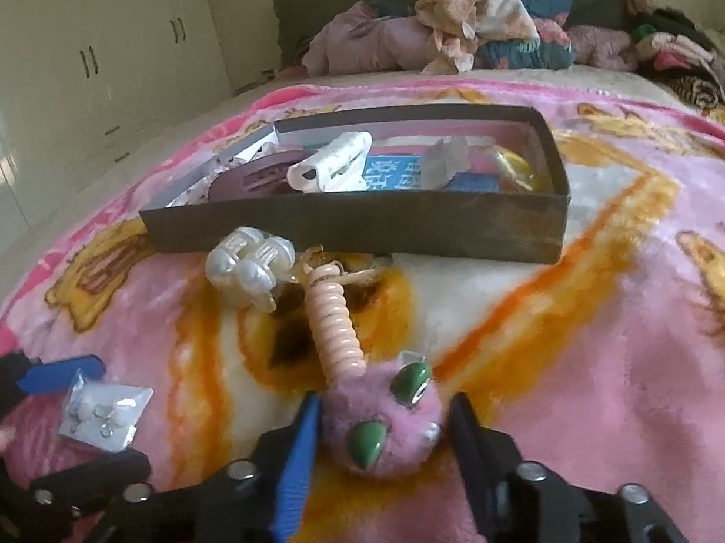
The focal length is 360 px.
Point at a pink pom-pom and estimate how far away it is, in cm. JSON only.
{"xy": [358, 399], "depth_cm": 10.5}
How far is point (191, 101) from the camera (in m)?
2.093
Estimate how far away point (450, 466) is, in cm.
11.2
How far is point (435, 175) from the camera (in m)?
0.246
